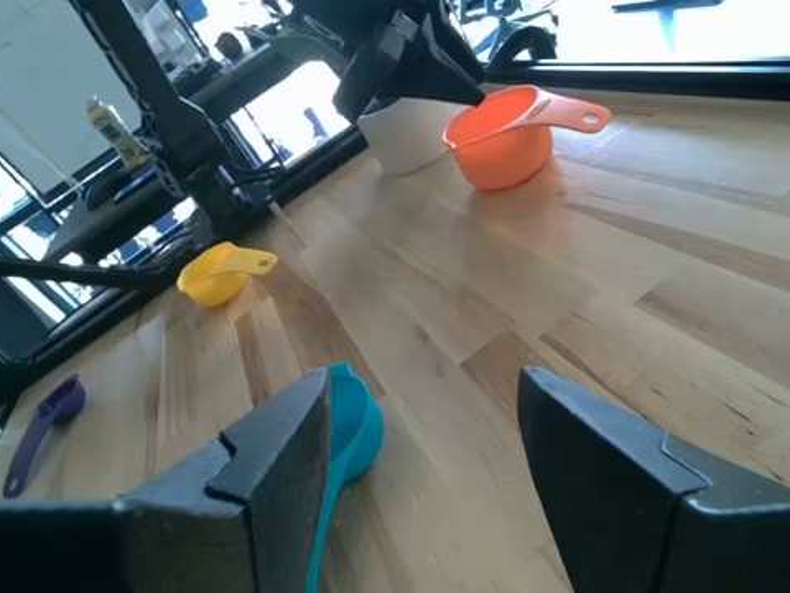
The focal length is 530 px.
end effector lateral offset to the orange cup at [496, 137]: right by 3 in
the orange cup at [496, 137] z-depth: 16 in
